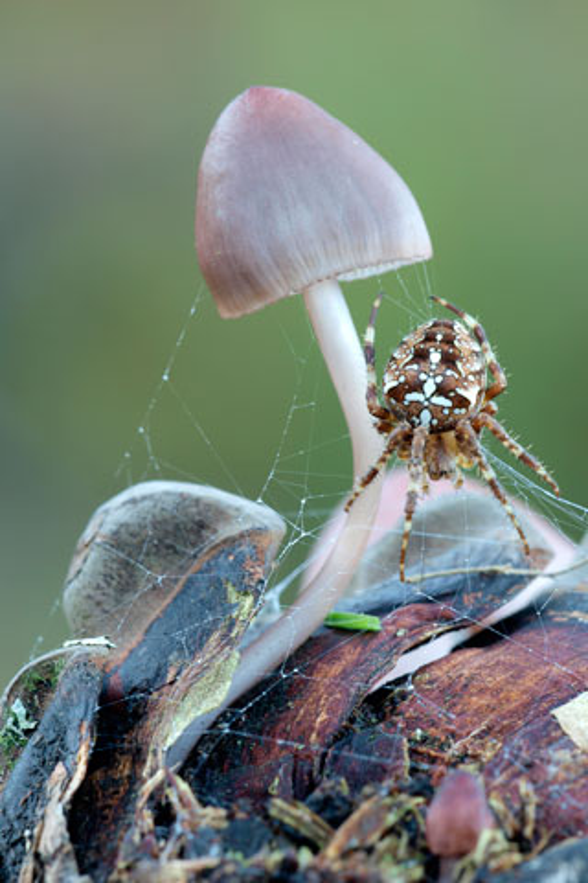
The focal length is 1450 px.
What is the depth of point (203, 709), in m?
0.042
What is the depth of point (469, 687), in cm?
4.2
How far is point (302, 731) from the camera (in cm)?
4.2
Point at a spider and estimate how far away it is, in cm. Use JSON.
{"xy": [438, 409], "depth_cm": 5.1}
